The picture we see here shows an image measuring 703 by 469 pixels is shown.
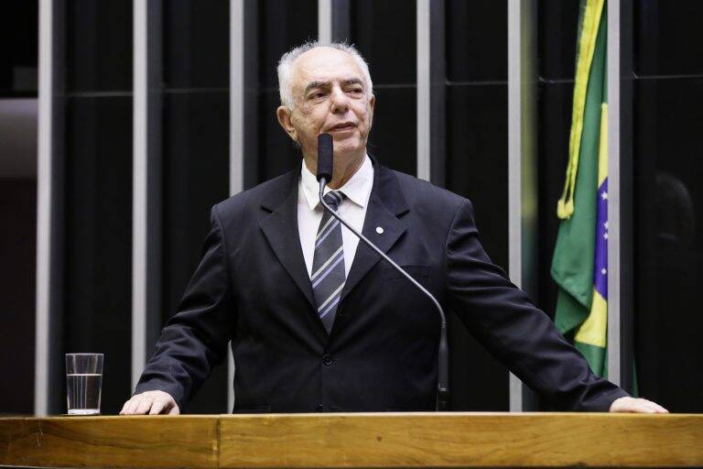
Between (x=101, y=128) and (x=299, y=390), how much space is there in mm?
6741

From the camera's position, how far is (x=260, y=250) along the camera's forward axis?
5.65 meters

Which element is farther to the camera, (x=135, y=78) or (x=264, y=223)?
(x=135, y=78)

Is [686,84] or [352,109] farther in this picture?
[686,84]

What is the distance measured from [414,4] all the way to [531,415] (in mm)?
8244

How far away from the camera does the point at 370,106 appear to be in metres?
5.86

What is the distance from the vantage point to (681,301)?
34.9 ft

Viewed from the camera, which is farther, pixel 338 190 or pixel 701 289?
pixel 701 289

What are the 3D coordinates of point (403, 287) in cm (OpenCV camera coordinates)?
(13, 13, 547)

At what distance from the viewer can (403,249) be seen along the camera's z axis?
5.54 m

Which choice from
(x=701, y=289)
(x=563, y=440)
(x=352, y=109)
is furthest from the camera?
(x=701, y=289)

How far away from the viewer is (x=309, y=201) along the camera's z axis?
5.75 m

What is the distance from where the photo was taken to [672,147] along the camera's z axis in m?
10.8

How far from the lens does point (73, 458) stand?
12.3 ft

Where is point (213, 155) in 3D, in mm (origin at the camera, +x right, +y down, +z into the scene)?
(-715, -411, 11721)

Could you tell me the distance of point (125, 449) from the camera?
12.0ft

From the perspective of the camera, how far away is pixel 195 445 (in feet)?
11.5

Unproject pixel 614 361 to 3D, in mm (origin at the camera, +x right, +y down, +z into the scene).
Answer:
(1222, 589, 10490)

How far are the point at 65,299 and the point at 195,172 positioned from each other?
3.18 feet

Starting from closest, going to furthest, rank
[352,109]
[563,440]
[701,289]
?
[563,440] → [352,109] → [701,289]

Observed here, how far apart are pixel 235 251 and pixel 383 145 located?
225 inches

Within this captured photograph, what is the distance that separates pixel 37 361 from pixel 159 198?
105 centimetres

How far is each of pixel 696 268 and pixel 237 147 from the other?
2.40 metres
